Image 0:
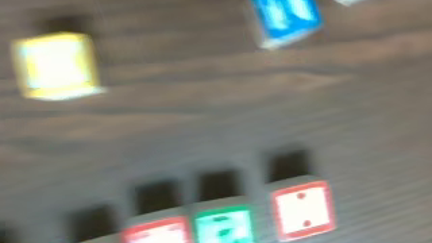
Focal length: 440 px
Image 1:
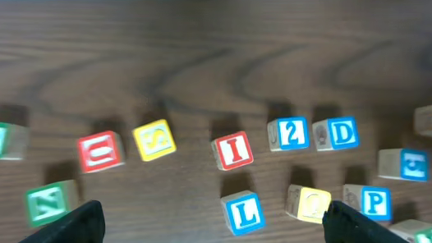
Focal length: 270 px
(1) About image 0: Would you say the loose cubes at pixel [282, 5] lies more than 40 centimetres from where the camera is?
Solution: No
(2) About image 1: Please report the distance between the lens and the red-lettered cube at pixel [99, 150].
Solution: About 22.5 centimetres
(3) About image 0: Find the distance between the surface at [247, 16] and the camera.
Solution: About 27.4 centimetres
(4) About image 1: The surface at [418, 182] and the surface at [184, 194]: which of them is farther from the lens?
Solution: The surface at [418, 182]
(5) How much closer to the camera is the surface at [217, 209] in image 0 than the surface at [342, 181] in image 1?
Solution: 4.3 centimetres
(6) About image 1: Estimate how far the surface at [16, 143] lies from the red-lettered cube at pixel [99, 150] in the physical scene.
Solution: About 7.6 centimetres
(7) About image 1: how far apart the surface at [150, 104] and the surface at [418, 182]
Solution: About 30.6 centimetres
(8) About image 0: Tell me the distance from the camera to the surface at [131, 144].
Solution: About 26.9 centimetres
